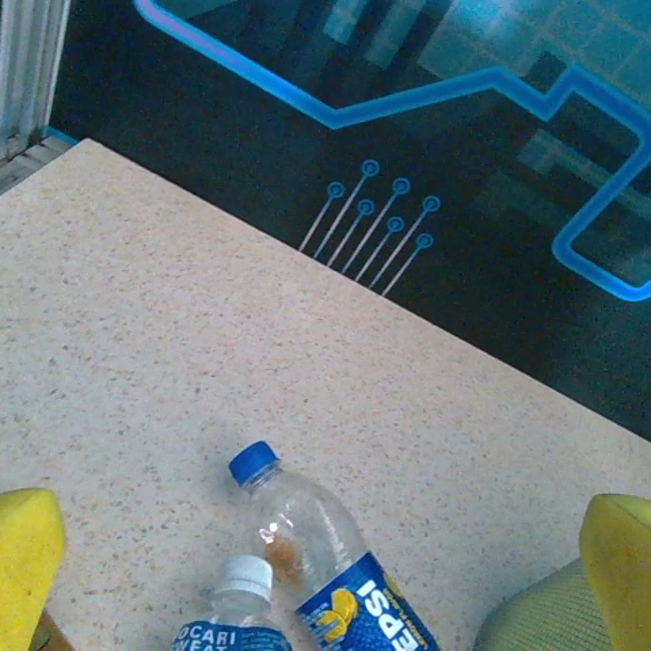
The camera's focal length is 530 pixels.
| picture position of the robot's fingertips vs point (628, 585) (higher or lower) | higher |
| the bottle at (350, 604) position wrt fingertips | 2 cm right, 20 cm down, 12 cm forward |
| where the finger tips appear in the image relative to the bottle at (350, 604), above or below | above |
